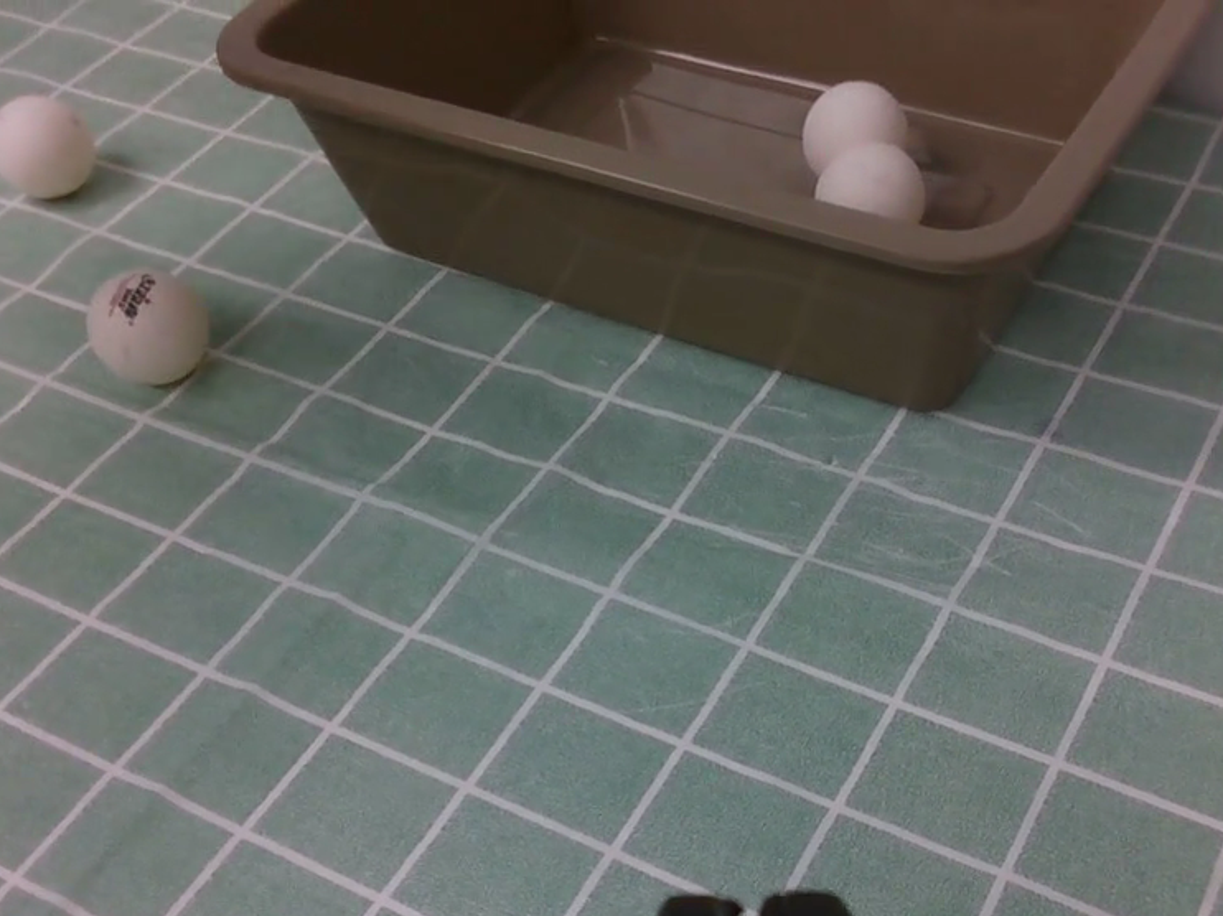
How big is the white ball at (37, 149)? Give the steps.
Actual size ≈ 4.0 cm
Edges: (8, 180), (75, 112)
Apparent size = √((75 - 8)² + (180 - 112)²) = 95 px
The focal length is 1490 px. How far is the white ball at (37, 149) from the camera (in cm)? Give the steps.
Distance from the camera = focal length · actual size / apparent size = 1490 · 4.0 / 95 = 62.7 cm
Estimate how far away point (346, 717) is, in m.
0.450
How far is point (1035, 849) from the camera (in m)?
0.401
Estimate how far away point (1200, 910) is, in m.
0.386
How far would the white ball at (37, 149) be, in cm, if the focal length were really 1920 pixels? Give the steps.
Distance from the camera = focal length · actual size / apparent size = 1920 · 4.0 / 95 = 80.8 cm
